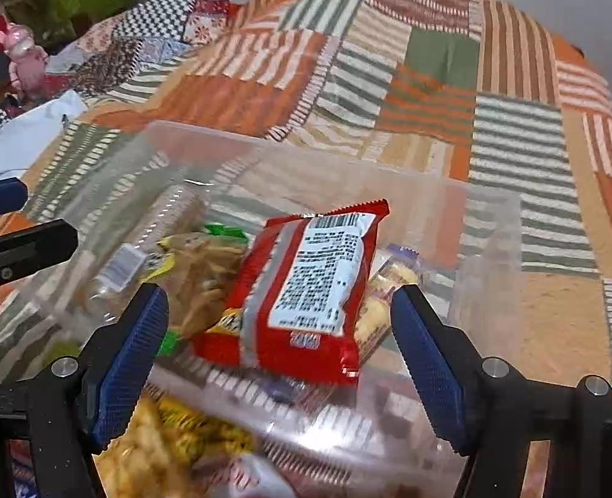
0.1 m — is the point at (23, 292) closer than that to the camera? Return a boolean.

false

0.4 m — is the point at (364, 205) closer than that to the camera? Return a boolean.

true

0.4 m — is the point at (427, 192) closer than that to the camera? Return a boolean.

true

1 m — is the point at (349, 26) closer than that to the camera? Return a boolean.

true

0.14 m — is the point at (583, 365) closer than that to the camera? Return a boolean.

false

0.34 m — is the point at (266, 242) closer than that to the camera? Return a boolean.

true

